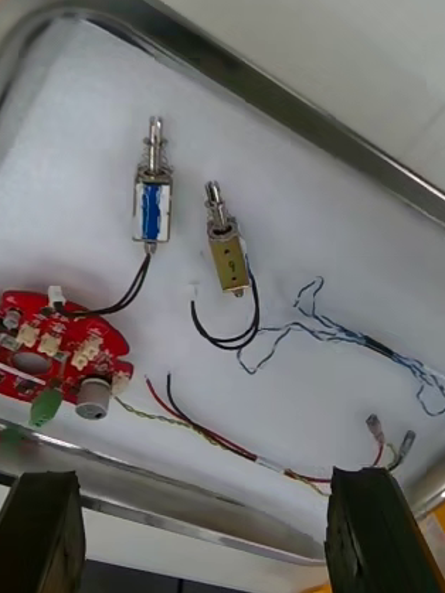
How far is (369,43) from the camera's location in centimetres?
21.0

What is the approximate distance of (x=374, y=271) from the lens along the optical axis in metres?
0.28

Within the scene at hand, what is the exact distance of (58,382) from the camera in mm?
294

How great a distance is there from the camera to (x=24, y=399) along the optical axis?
1.009 ft

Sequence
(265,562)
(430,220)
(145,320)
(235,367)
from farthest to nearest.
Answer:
(265,562) → (235,367) → (145,320) → (430,220)

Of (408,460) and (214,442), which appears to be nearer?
(214,442)

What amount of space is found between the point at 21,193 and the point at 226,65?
0.341 ft

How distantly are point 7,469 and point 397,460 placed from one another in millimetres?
239

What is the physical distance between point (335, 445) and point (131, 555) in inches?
7.17

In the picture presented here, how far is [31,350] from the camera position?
0.27 metres

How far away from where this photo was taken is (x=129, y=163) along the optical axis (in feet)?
0.74

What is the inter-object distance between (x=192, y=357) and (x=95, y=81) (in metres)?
0.15

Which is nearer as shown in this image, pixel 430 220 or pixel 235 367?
pixel 430 220

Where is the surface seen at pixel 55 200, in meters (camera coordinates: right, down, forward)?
(-0.071, -0.041, 0.231)

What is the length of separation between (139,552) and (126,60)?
36.0 cm

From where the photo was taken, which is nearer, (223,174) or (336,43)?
(336,43)

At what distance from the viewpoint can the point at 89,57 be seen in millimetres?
195

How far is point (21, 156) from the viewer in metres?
0.22

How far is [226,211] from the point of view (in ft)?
0.80

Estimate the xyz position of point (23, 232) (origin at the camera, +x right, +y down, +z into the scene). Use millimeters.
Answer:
(-87, -28, 239)

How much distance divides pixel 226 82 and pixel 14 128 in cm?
8.7

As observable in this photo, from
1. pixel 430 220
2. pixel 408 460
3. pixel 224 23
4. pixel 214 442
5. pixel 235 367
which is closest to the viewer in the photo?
pixel 224 23

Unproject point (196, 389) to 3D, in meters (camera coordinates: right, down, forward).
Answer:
(-0.015, 0.051, 0.317)
